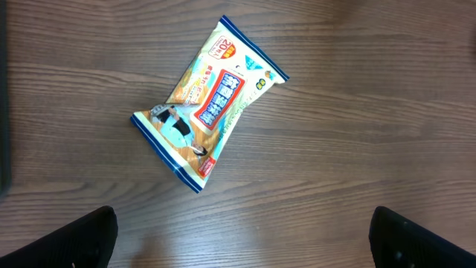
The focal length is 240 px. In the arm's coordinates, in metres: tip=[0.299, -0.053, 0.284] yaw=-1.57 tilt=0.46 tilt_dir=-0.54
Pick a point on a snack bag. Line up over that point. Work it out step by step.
Snack bag: pixel (186, 126)
Where the gripper would land: (193, 148)
Gap right in the image ≈ -0.009 m
Gap up in the image ≈ 0.028 m
Image right, in the arm's axes = (cos(yaw), sin(yaw)) = (cos(-1.57), sin(-1.57)) = (0.001, -1.000)
Image up, in the arm's axes = (-sin(yaw), cos(yaw)) = (1.000, 0.001)
Move = gap right × image right + gap up × image up = -0.009 × (0.001, -1.000) + 0.028 × (1.000, 0.001) = (0.028, 0.009) m
Goal = tip + move = (0.299, -0.053) + (0.028, 0.009) = (0.327, -0.044) m
Distance to move = √(0.028² + 0.009²) = 0.029 m
Lined up to begin with (within 0.02 m)? 0.029 ≥ 0.02, so no
